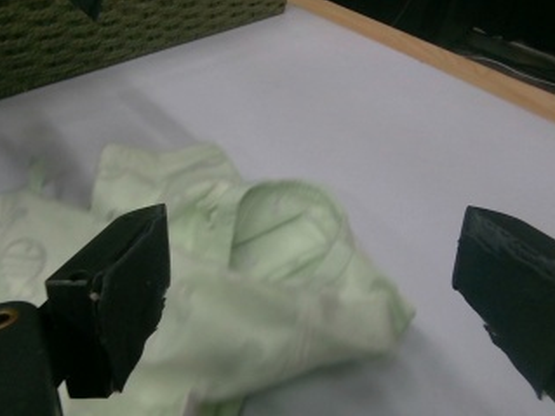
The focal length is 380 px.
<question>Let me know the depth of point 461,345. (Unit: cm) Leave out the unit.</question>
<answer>19.8</answer>
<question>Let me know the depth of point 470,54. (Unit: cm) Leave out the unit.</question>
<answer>186.3</answer>
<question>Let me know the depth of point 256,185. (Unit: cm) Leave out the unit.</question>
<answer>23.5</answer>
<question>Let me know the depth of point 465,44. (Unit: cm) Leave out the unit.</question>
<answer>193.0</answer>
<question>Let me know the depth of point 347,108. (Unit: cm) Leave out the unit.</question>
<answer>34.4</answer>
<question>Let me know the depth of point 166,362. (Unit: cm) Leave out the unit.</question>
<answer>15.3</answer>
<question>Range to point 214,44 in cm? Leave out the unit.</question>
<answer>41.8</answer>
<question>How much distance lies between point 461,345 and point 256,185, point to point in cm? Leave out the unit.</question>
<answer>14.4</answer>
